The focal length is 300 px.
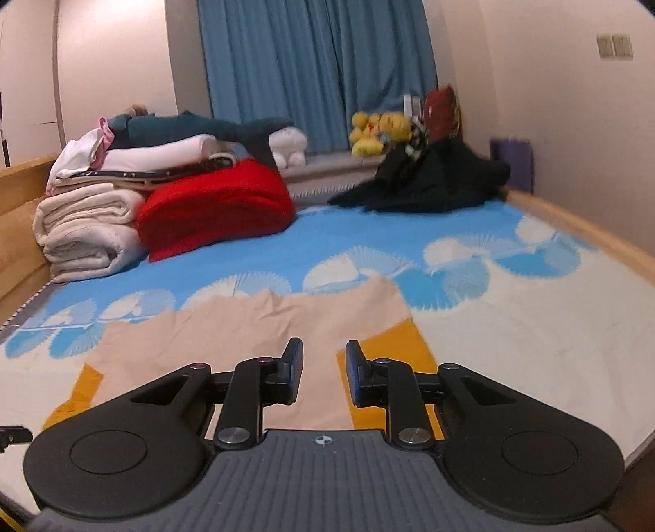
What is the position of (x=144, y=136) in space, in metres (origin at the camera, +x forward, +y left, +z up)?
(1.027, 0.769, 0.588)

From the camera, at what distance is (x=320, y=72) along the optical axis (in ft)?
5.974

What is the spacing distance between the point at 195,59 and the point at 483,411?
7.311 ft

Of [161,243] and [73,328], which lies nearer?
[73,328]

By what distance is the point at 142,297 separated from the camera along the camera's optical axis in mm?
769

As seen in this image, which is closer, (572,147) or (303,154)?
(572,147)

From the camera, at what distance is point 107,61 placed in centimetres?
105.1

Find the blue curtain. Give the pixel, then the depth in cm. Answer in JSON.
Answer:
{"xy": [315, 61], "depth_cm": 178.2}

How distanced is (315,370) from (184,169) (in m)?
0.960

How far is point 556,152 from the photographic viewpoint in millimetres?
999

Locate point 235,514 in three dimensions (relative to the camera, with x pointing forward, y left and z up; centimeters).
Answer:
(3.6, 1.4, -3.7)

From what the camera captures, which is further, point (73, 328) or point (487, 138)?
point (487, 138)

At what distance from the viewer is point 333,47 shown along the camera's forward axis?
1742 mm

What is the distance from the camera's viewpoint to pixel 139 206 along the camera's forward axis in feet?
3.319

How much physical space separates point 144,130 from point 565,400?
1520 mm

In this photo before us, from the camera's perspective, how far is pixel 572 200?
97.5cm

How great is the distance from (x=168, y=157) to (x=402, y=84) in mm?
1769

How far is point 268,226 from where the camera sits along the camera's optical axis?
1.041 meters
